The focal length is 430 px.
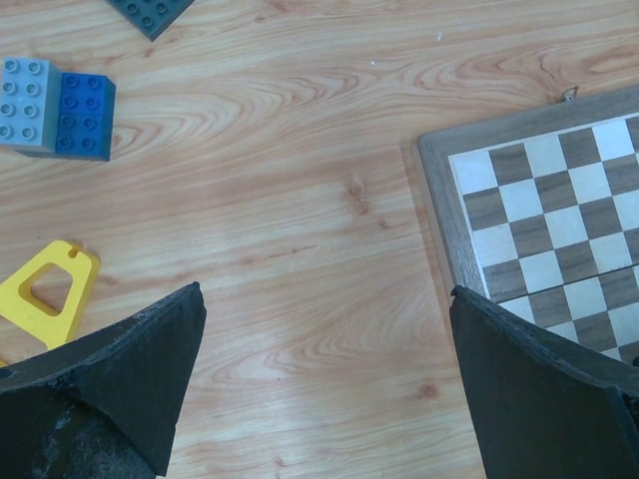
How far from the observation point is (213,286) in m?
0.348

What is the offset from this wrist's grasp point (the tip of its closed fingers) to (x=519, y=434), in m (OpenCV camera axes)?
(0.042, 0.025, -0.055)

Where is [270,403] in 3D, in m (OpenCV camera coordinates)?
(-0.039, 0.131, 0.342)

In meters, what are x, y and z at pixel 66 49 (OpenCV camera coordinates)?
(-0.208, -0.156, 0.358)

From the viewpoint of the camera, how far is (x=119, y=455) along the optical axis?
9.0 cm

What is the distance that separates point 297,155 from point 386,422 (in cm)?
23.0

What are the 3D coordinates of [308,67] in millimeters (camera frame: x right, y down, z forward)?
(-9, -146, 366)

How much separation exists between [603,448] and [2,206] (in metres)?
0.412

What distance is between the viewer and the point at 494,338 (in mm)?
109

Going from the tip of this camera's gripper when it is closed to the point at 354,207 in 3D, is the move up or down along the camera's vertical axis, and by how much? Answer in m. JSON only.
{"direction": "up", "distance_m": 0.046}

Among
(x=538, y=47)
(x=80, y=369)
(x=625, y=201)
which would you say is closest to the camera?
(x=80, y=369)

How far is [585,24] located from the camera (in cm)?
38.2

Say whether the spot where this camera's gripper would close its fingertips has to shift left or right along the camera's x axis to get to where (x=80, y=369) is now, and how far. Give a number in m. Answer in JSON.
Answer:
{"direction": "left", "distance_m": 0.046}

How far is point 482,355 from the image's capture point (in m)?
0.118

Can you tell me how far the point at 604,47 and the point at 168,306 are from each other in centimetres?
44.2

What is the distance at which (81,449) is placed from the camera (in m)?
0.076

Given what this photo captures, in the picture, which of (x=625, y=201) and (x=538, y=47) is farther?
(x=538, y=47)

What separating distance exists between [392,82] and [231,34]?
143mm

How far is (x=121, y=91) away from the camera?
35.8 centimetres

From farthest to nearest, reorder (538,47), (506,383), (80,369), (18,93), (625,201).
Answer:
1. (538,47)
2. (625,201)
3. (18,93)
4. (506,383)
5. (80,369)

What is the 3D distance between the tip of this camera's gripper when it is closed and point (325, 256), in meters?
0.205

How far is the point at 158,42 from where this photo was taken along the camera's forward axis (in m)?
0.362

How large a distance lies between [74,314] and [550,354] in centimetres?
33.4

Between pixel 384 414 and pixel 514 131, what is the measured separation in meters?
0.252

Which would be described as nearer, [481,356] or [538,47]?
[481,356]

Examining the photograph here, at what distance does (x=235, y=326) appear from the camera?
0.346m

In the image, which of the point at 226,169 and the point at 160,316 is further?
the point at 226,169
